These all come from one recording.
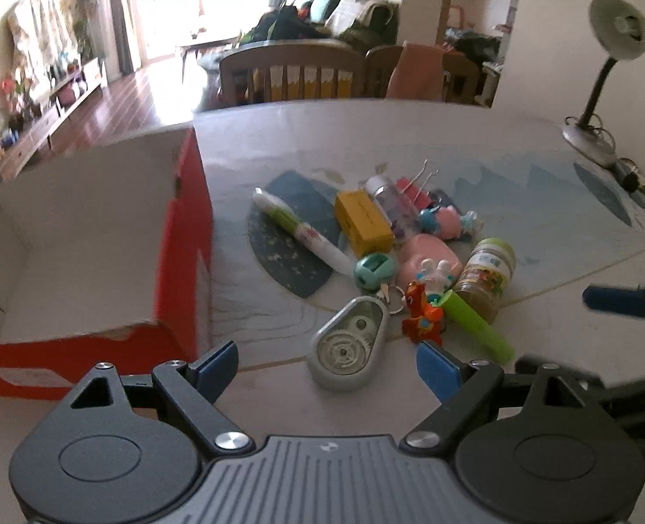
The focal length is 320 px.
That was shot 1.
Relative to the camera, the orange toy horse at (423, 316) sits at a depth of 9.4 inches.
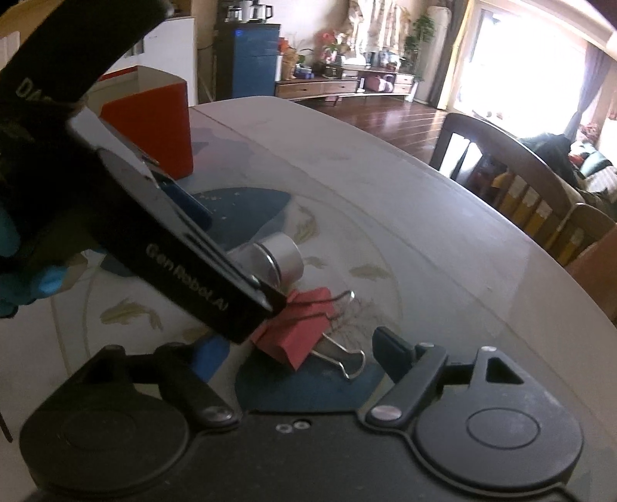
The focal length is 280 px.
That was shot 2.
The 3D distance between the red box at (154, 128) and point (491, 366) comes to 11.8 inches.
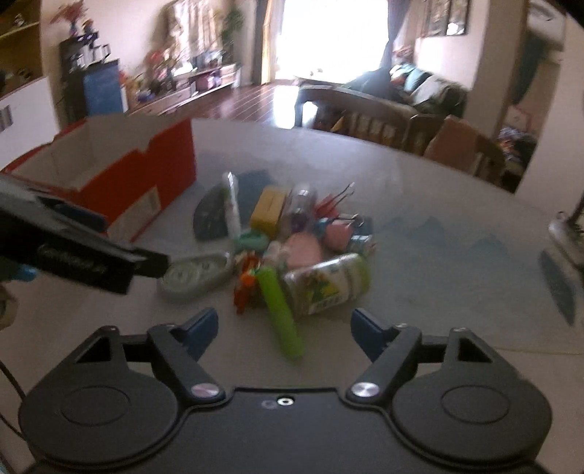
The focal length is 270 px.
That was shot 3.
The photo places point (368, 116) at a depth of 34.2 inches.
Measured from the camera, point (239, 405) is 2.0 inches away.
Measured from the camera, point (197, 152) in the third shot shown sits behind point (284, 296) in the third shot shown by 10.2 inches.
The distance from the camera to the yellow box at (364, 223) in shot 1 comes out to 11.5 inches.
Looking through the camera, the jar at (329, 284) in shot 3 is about 9.2 inches away.
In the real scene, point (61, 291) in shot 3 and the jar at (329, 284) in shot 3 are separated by 12.2 inches, point to point.
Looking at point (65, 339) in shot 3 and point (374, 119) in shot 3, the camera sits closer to point (65, 339) in shot 3.
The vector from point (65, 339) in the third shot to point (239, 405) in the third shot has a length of 10.7 inches.
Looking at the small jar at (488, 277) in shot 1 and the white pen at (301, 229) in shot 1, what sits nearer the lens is the small jar.
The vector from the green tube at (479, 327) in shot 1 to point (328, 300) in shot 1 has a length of 4.9 inches.
